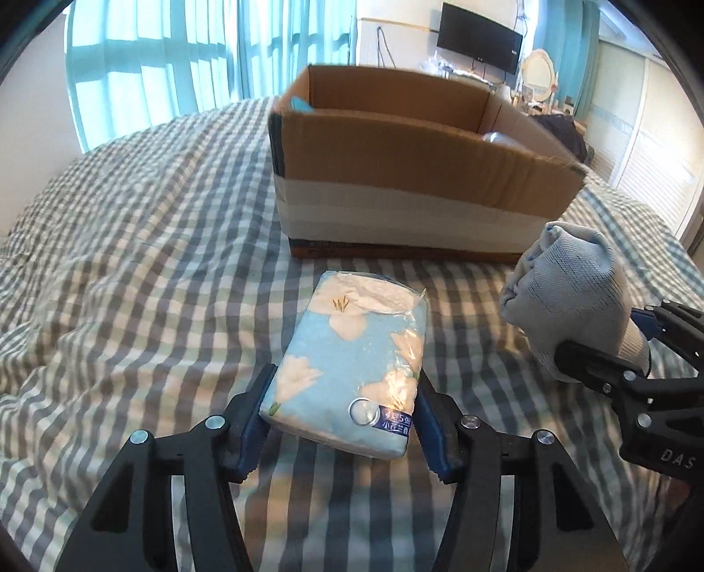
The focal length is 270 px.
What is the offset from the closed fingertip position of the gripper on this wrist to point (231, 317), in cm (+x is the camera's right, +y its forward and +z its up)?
(-6.9, 3.0, 2.5)

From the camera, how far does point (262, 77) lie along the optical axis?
1.48 meters

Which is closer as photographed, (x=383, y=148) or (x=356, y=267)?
(x=383, y=148)

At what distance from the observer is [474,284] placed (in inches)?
7.37

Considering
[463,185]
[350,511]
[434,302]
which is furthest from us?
[434,302]

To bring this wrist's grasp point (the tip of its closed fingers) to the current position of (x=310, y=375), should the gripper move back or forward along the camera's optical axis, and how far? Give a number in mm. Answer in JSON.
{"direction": "back", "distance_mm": 51}

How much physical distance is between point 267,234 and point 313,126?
107 mm

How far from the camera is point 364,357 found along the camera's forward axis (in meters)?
0.09

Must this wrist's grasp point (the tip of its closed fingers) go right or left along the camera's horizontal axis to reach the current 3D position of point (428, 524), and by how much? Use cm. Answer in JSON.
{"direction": "right", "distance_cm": 3.8}

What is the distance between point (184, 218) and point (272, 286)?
12.7 centimetres

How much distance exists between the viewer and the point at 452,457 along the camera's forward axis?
2.19 inches

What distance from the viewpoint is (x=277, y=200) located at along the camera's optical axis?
0.16 m

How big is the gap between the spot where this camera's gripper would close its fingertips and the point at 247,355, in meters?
0.06

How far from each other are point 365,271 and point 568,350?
0.14 metres

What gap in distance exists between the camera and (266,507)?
0.09 metres

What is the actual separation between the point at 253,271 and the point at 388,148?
4.71 inches

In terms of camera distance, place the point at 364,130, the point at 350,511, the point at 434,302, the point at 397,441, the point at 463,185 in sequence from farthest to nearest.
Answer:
the point at 434,302, the point at 463,185, the point at 364,130, the point at 350,511, the point at 397,441

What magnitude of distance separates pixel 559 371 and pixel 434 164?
13.6cm

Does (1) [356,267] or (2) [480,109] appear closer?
(1) [356,267]

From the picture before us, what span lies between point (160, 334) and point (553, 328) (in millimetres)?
225

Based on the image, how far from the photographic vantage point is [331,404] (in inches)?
3.05

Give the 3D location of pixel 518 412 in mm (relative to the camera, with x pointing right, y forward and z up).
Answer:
(103, 123, -65)

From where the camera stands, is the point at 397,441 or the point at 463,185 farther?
the point at 463,185

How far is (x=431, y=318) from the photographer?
16.7 cm

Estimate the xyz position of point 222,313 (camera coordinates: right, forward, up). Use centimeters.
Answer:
(-7.6, 16.1, -0.8)

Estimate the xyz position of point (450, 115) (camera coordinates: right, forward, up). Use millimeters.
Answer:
(130, 247, 222)

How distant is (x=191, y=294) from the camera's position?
0.550 feet
